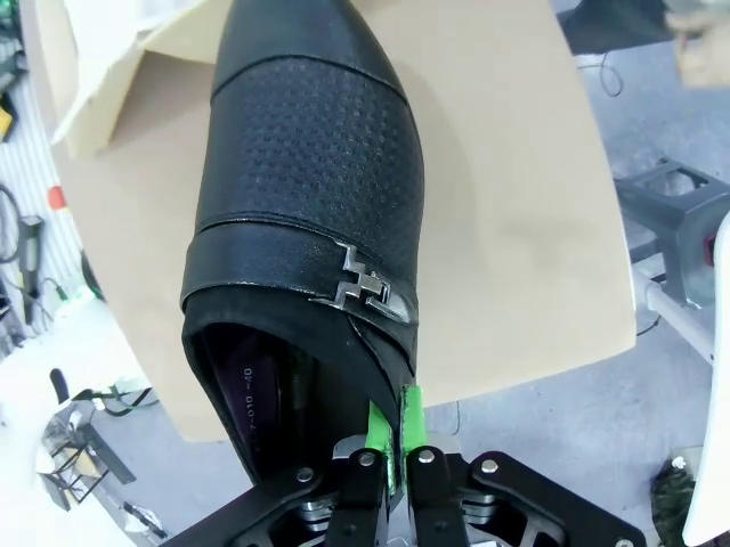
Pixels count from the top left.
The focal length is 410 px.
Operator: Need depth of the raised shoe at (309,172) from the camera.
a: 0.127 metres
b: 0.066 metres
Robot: a
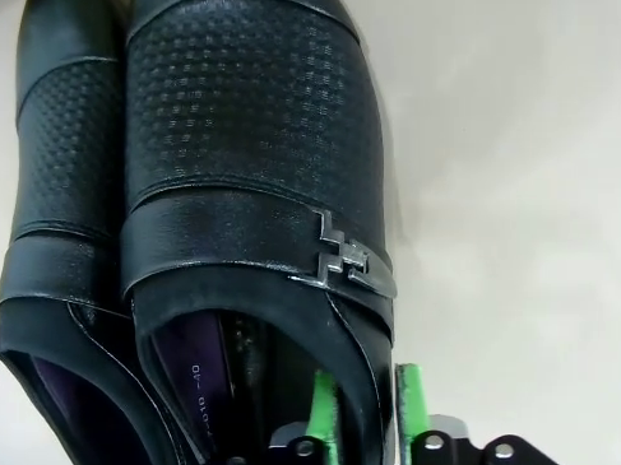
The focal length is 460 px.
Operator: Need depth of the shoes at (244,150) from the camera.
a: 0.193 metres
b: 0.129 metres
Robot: b
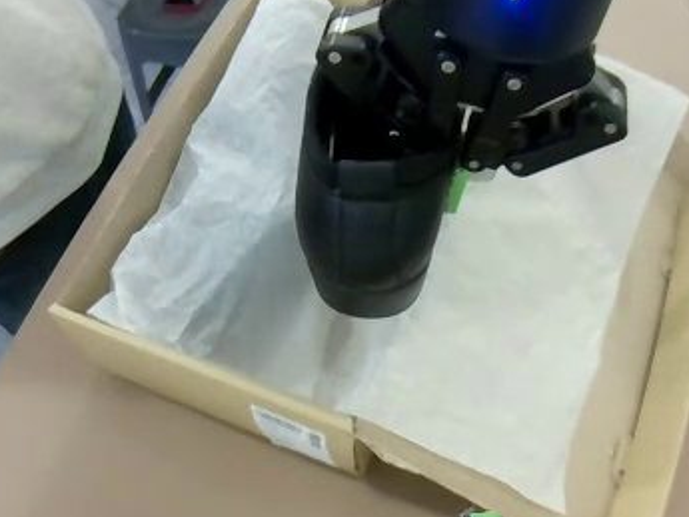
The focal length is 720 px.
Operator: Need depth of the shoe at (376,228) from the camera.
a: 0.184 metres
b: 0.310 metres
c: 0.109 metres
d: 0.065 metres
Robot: b
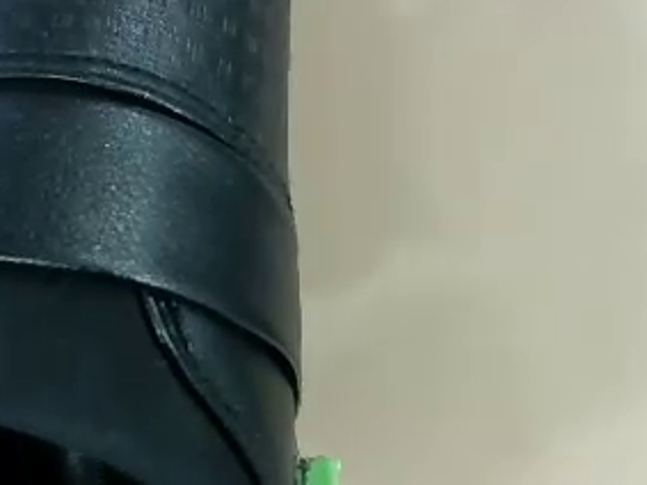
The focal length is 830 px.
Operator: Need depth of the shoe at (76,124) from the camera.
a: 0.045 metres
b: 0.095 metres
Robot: b
